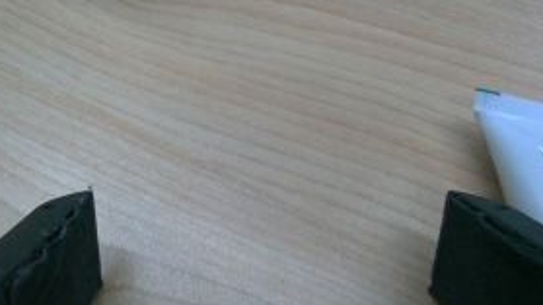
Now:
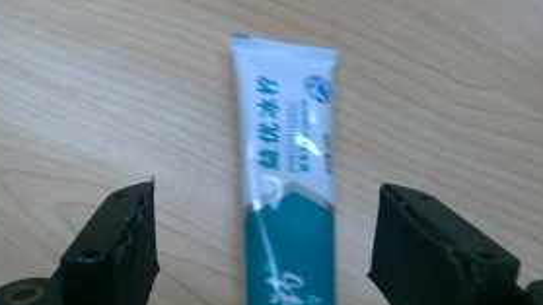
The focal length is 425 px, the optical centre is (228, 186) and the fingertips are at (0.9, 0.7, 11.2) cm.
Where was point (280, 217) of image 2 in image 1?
out of view
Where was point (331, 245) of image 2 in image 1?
out of view
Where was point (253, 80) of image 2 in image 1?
[537, 152]
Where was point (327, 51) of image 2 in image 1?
out of view
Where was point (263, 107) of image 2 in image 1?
out of view
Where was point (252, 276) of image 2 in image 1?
out of view
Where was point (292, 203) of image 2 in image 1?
out of view
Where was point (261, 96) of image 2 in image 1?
out of view
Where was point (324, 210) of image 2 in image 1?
out of view
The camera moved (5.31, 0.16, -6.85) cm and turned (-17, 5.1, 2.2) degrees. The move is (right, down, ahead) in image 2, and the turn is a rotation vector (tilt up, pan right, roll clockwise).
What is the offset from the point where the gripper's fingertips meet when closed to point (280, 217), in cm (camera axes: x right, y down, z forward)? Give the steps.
Same point in image 1: out of view, so can't triangulate
Estimated depth: about 15.2 cm
Right of the camera = (x - centre x) * depth / focal length = (280 - 228) * 15.2 / 425 = 1.9 cm
Down from the camera = (y - centre y) * depth / focal length = (217 - 186) * 15.2 / 425 = 1.1 cm
From the fingertips = (right, down, depth) - fingertips = (1.9, 1.1, 15.2) - (0.9, 0.7, 11.2) = (1.0, 0.4, 4.0) cm
Is that point where the fingertips would close? no
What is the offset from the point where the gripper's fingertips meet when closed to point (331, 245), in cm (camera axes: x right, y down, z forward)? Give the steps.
Same point in image 1: out of view, so can't triangulate
Estimated depth: about 15.3 cm
Right of the camera = (x - centre x) * depth / focal length = (331 - 228) * 15.3 / 425 = 3.7 cm
Down from the camera = (y - centre y) * depth / focal length = (245 - 186) * 15.3 / 425 = 2.1 cm
From the fingertips = (right, down, depth) - fingertips = (3.7, 2.1, 15.3) - (0.9, 0.7, 11.2) = (2.8, 1.4, 4.1) cm
Is that point where the fingertips would close? no
